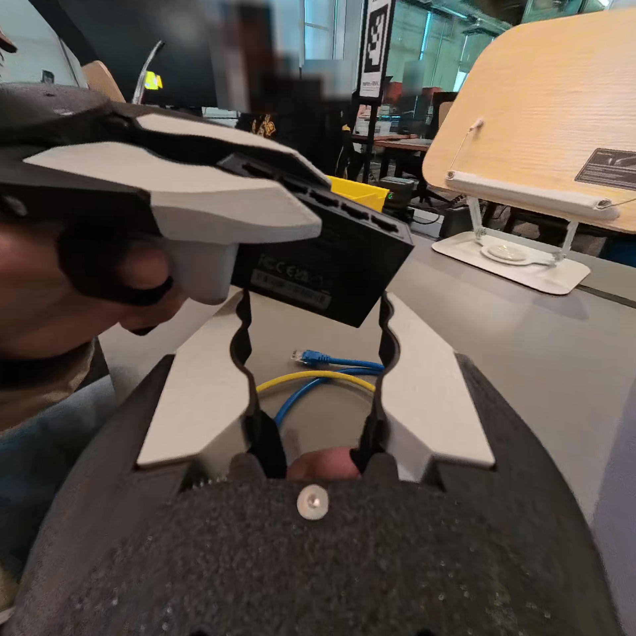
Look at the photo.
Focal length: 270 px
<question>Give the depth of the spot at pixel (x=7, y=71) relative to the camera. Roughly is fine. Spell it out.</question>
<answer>three hundred three centimetres</answer>
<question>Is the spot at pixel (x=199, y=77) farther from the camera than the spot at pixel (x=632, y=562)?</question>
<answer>yes</answer>
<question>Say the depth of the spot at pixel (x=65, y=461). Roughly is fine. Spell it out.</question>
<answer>twenty-seven centimetres</answer>
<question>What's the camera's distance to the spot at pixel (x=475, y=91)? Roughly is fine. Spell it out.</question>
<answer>forty-three centimetres</answer>
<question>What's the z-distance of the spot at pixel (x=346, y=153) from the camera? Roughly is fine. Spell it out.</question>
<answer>one hundred thirty-five centimetres</answer>
